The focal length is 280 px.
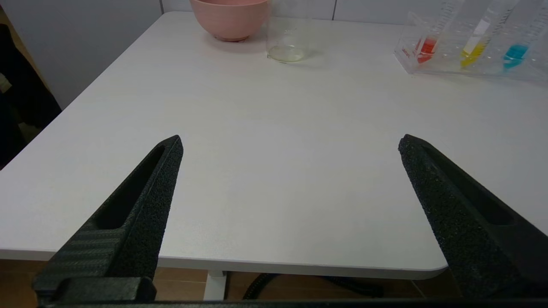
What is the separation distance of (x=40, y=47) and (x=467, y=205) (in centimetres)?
101.0

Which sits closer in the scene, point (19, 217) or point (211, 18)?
point (19, 217)

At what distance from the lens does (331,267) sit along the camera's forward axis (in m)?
0.221

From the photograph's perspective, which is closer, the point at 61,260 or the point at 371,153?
the point at 61,260

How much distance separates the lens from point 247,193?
0.882ft

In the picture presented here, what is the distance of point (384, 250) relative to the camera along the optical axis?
0.760 ft

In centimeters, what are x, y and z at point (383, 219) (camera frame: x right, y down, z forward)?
(10.4, 6.2, 25.4)

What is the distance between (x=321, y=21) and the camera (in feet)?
2.012

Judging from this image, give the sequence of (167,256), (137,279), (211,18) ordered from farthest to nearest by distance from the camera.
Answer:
(211,18) → (167,256) → (137,279)

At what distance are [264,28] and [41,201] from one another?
1.595ft

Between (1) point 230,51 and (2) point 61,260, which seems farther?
(1) point 230,51

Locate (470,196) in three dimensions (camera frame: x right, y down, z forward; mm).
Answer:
(63, 14, 87)

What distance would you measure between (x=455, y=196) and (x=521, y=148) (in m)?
0.356

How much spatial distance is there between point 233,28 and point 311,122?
254 millimetres

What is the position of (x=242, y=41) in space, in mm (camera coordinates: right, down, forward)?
(-55, -212, 528)

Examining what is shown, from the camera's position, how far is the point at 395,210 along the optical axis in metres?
0.262

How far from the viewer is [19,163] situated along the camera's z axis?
28.2 cm

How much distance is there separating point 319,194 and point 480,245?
0.655 ft

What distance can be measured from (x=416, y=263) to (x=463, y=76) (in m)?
0.384

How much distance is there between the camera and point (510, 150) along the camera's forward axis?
333 millimetres

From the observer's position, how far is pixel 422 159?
104mm

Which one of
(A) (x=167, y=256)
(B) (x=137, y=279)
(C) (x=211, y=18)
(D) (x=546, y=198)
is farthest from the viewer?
(C) (x=211, y=18)

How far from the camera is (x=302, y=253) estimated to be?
22.6 cm
